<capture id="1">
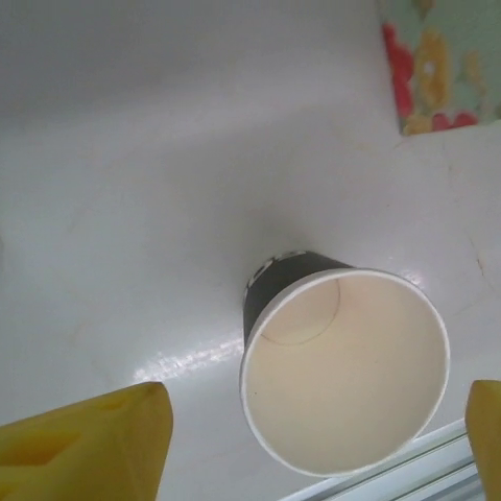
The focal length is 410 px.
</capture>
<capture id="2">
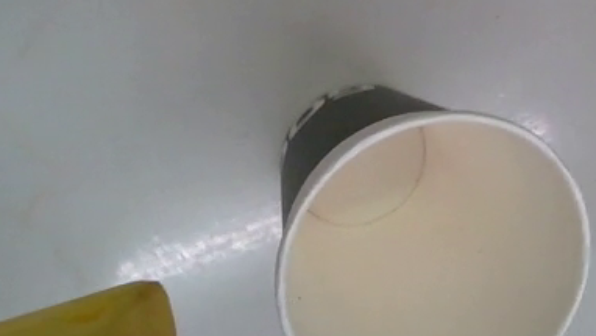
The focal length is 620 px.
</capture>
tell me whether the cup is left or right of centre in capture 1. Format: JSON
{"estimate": "right"}

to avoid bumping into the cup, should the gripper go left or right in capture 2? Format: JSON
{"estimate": "left"}

